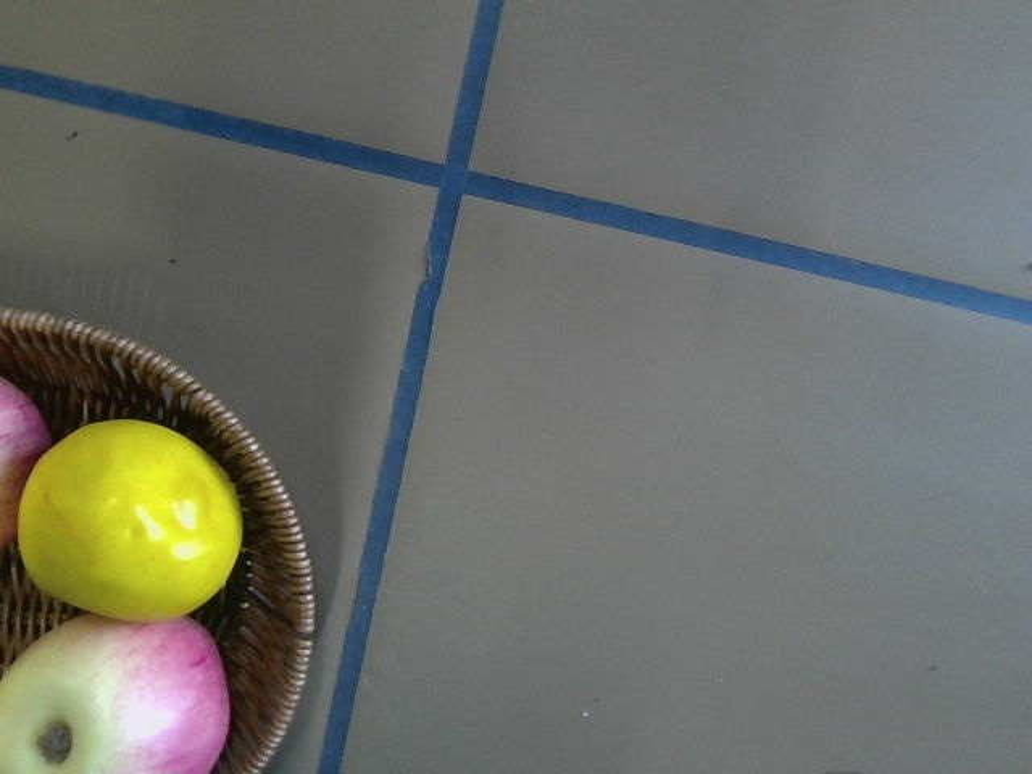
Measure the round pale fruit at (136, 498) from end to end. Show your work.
True size ≈ 6.8 cm
Edges: (108, 614), (155, 425)
Apparent size = √((155 - 108)² + (614 - 425)²) = 195 px
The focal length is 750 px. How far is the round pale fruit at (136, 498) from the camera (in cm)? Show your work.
Distance from the camera = focal length × true size / apparent size = 750 × 6.8 / 195 = 26.2 cm
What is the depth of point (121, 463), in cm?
25.9
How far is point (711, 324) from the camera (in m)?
0.330
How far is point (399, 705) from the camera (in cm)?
34.5
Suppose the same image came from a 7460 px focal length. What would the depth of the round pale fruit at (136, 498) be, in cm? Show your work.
Distance from the camera = focal length × true size / apparent size = 7460 × 6.8 / 195 = 260.1 cm
